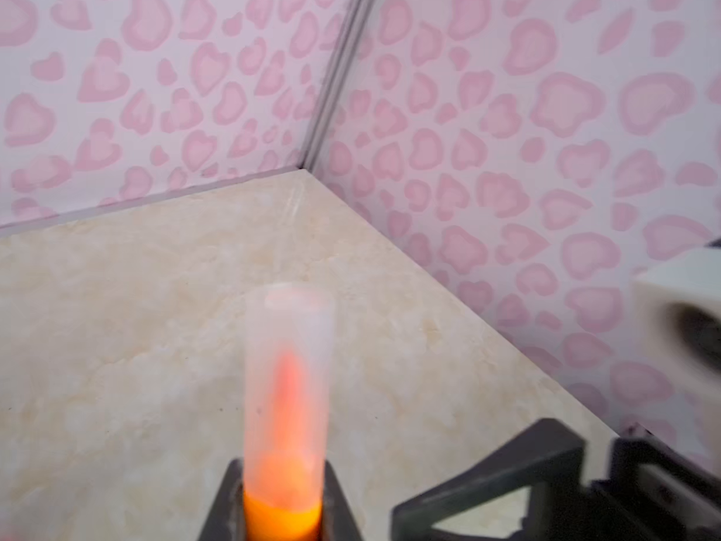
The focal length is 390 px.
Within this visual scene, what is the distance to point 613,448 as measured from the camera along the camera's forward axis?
0.18 metres

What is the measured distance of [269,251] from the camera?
0.62 meters

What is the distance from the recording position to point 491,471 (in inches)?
6.46

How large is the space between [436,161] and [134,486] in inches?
26.16

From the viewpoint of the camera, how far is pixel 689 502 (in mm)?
160

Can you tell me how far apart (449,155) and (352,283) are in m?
0.29

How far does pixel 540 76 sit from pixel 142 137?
0.60 m

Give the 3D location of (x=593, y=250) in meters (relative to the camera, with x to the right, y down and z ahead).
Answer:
(0.339, -0.031, 0.681)

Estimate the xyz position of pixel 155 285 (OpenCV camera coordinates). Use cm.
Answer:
(-26.9, 1.8, 47.4)

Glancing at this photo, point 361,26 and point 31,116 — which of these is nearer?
point 31,116

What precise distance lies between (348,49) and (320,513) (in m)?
0.81

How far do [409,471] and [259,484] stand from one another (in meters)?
0.44

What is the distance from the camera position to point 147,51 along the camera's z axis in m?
0.47

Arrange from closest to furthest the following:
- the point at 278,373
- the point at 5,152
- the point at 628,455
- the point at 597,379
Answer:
the point at 278,373 → the point at 628,455 → the point at 5,152 → the point at 597,379

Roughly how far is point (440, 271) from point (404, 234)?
97 millimetres

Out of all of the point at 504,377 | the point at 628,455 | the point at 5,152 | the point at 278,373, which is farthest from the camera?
the point at 504,377

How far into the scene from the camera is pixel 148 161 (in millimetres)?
571

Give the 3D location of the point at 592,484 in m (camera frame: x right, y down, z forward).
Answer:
(0.091, 0.081, 0.187)

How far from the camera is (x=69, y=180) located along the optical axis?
0.48 meters

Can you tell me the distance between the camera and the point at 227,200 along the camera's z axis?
66.5cm

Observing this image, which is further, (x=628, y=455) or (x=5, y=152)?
(x=5, y=152)

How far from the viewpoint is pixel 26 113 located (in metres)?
0.40

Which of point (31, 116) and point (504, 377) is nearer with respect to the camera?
point (31, 116)
